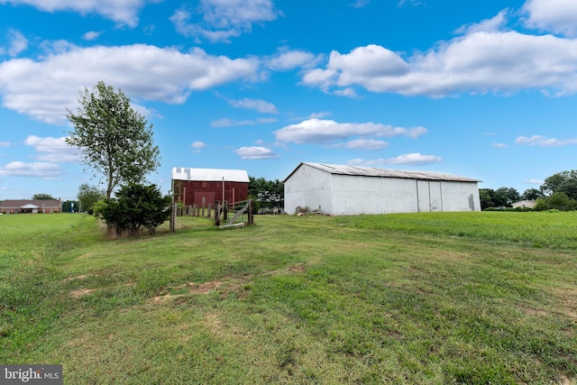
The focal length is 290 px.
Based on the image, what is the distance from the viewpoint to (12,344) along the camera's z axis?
3.09 metres

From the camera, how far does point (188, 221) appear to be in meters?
17.6

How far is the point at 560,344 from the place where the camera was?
295 cm

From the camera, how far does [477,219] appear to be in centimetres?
1540

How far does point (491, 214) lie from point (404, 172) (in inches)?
513

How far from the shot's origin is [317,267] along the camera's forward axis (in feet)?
19.3

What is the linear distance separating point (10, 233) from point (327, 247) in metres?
15.7

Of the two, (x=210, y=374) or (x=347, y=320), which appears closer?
(x=210, y=374)

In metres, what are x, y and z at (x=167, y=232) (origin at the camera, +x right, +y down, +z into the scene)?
(-5.39, 1.76, 12.87)

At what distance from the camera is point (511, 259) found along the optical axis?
21.8 ft

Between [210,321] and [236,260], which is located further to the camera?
[236,260]

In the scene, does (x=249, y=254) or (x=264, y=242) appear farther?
(x=264, y=242)

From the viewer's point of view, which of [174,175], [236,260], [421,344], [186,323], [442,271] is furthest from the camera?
[174,175]

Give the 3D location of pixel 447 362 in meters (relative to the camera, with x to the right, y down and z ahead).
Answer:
(1.48, 1.59, 2.70)

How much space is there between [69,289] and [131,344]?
275 centimetres

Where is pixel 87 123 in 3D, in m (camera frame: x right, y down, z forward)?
(-14.90, -5.16, 21.50)

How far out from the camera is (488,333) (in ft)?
10.4

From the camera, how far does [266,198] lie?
5094 centimetres

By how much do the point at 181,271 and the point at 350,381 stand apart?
165 inches

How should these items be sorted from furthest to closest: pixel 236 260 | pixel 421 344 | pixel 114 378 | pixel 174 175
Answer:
pixel 174 175
pixel 236 260
pixel 421 344
pixel 114 378

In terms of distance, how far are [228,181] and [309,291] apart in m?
36.2

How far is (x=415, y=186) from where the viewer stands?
99.7ft

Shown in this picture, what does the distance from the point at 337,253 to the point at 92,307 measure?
16.7 feet
